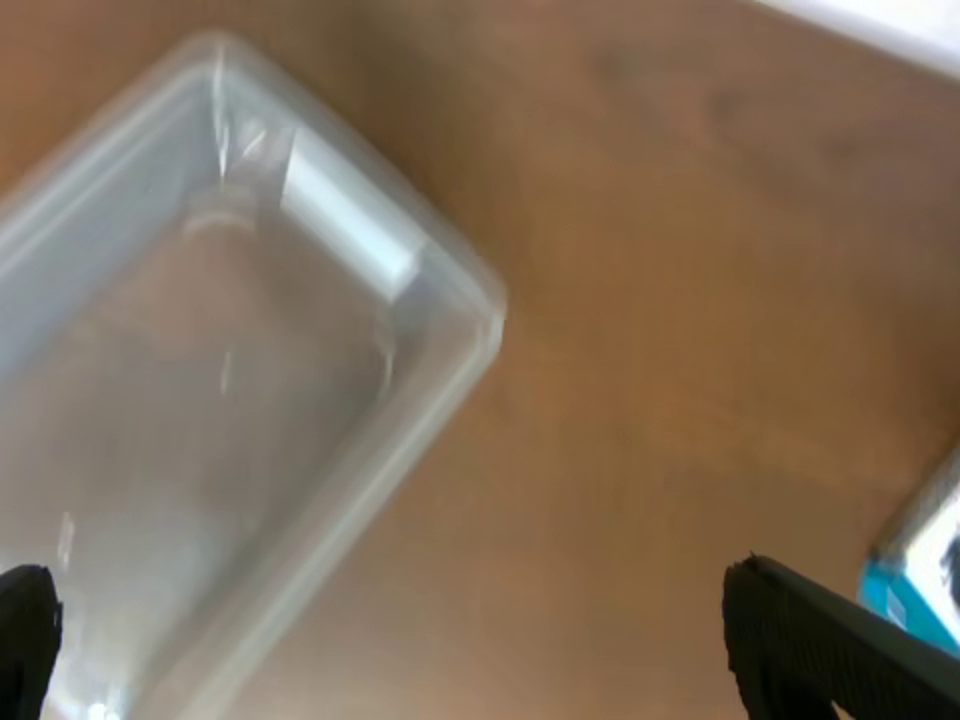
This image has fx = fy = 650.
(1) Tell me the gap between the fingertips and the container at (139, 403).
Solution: 287 millimetres
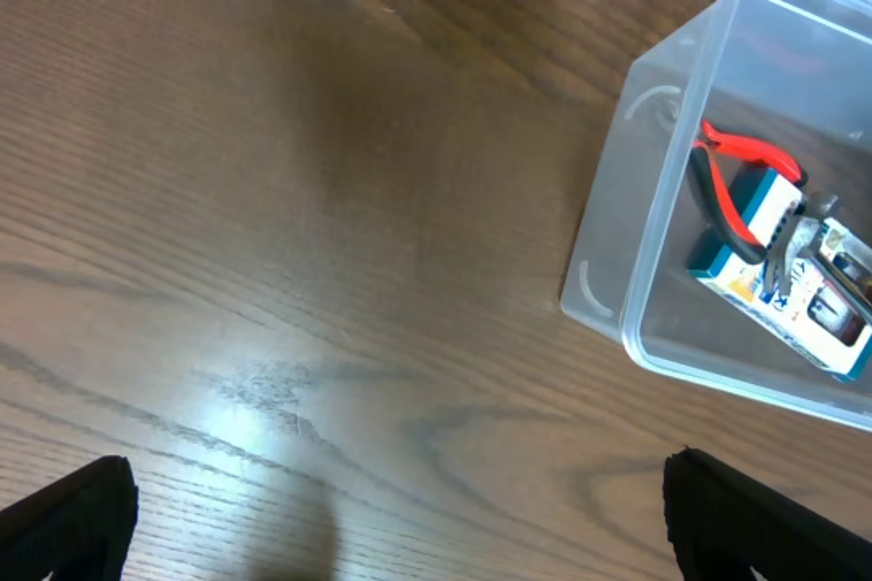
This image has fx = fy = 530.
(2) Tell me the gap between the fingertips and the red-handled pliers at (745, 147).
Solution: 330 millimetres
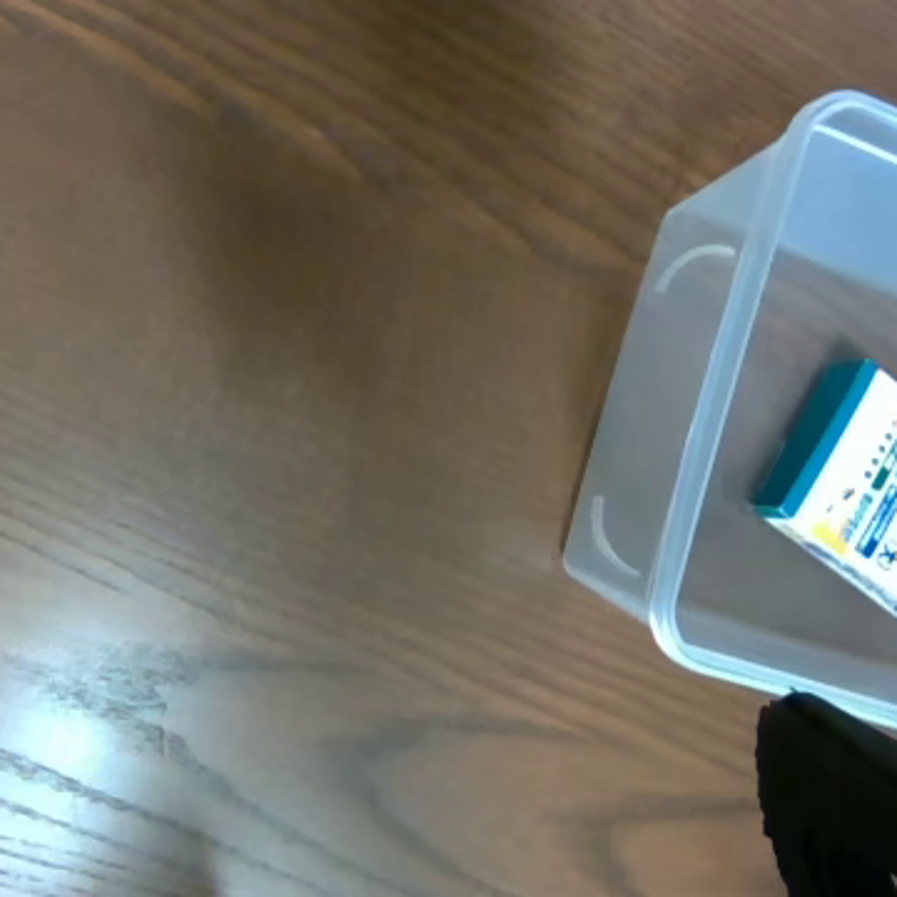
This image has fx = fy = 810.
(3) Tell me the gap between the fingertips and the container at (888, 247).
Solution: 341 millimetres
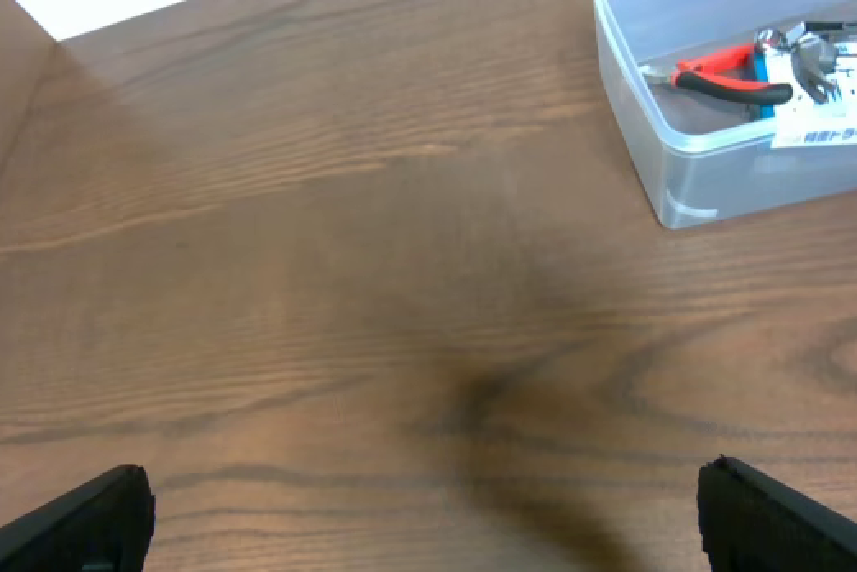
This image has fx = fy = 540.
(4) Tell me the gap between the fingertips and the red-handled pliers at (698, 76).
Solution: 382 millimetres
